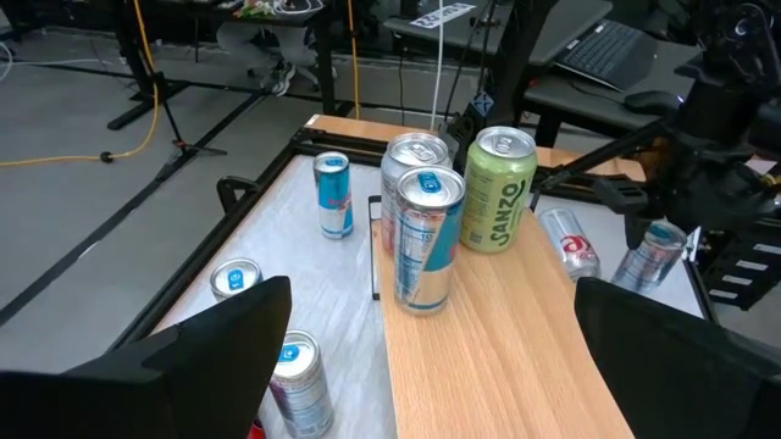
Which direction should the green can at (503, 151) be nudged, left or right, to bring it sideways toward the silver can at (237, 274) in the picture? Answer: Left
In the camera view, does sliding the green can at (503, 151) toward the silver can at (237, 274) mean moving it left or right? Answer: Left
